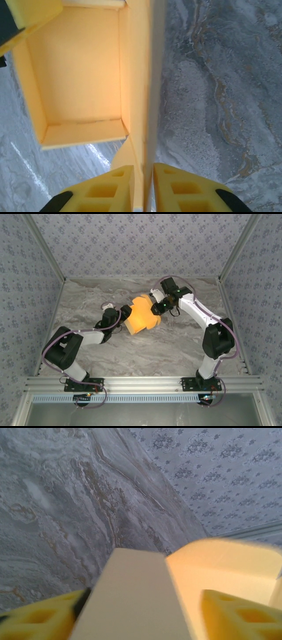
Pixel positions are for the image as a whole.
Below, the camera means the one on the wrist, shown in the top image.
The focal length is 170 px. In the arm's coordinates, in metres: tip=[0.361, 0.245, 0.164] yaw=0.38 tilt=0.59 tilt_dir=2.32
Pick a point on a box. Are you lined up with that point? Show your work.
Box: pixel (79, 75)
Going straight down, the gripper lands at: (168, 142)
Offset right in the picture ≈ -0.092 m
Offset up in the picture ≈ 0.083 m
Picture right, in the arm's axes = (cos(yaw), sin(yaw)) = (cos(0.38), sin(0.38)) = (0.929, 0.371)
Picture up, in the arm's axes = (-sin(yaw), cos(yaw)) = (-0.371, 0.929)
Move = offset right × picture right + offset up × picture up = -0.092 × (0.929, 0.371) + 0.083 × (-0.371, 0.929) = (-0.116, 0.043) m
Goal = tip + move = (0.361, 0.245) + (-0.116, 0.043) = (0.245, 0.288) m
Distance to move = √((-0.116)² + 0.043²) = 0.124 m
Lined up (within 0.02 m)? 0.124 ≥ 0.02, so no
